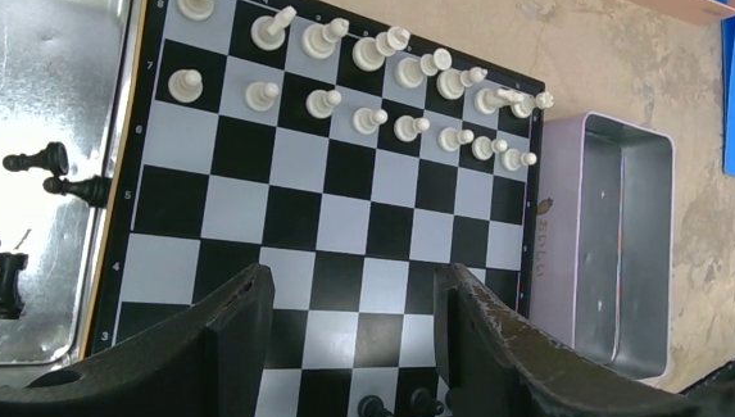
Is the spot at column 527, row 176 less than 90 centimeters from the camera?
Yes.

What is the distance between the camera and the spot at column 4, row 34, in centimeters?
~24.7 centimeters.

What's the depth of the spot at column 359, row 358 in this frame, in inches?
~12.6 inches.

